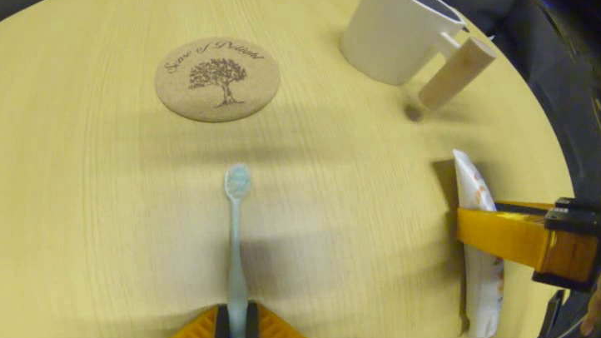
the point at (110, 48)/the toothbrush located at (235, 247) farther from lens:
The point at (110, 48).
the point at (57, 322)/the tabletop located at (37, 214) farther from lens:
The tabletop located at (37, 214).
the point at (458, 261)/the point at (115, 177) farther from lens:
The point at (458, 261).
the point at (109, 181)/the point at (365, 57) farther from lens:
The point at (365, 57).
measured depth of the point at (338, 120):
195mm.
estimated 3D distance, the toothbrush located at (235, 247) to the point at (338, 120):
125mm.
